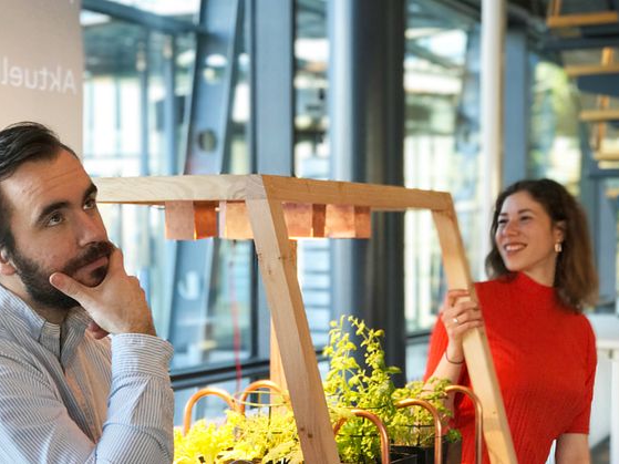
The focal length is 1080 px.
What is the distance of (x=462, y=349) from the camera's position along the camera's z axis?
2.61m

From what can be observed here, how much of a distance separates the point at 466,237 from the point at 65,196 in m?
7.41

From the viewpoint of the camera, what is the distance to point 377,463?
77.0 inches

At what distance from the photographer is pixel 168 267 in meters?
5.83

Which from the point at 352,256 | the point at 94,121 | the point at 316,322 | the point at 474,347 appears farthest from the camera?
the point at 316,322

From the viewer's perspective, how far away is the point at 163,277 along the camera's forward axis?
581 centimetres

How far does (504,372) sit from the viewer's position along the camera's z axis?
2999 mm

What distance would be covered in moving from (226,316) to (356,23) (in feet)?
6.62

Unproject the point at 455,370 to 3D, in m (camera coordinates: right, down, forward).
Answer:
(0.36, 0.34, 2.66)

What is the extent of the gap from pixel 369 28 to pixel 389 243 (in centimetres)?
91

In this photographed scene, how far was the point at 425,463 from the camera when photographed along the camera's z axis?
6.69ft

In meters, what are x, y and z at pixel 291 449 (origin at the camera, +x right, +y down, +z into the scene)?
(-0.03, 0.37, 1.83)

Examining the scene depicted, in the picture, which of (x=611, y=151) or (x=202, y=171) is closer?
(x=202, y=171)

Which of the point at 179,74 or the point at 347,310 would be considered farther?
the point at 179,74

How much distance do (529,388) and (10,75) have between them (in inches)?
67.6

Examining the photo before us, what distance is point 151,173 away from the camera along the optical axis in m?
5.68

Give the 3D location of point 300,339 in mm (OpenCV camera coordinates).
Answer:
(-14, 166, 1671)

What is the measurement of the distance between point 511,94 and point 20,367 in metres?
7.83

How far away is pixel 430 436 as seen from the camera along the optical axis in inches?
83.5

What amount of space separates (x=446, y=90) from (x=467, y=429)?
18.9 feet

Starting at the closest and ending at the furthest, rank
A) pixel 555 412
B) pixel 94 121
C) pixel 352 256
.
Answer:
pixel 555 412
pixel 352 256
pixel 94 121

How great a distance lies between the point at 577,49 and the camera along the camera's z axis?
24.1 ft

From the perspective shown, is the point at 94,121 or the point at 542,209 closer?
the point at 542,209
